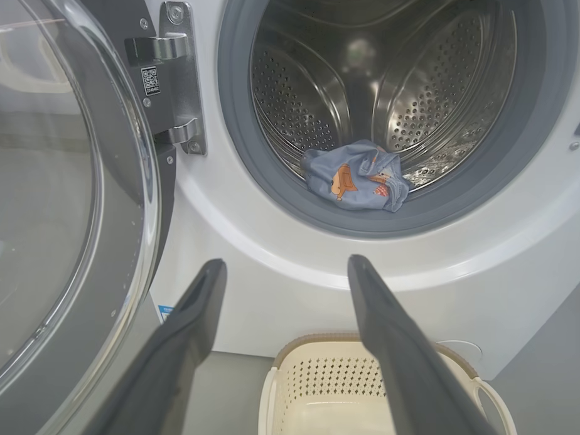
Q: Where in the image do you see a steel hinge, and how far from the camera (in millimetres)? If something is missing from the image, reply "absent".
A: column 179, row 73, 266 mm
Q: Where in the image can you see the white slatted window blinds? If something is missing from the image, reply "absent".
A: absent
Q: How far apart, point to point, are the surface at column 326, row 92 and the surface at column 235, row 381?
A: roughly 512 mm
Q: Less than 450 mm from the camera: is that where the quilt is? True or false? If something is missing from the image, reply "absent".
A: absent
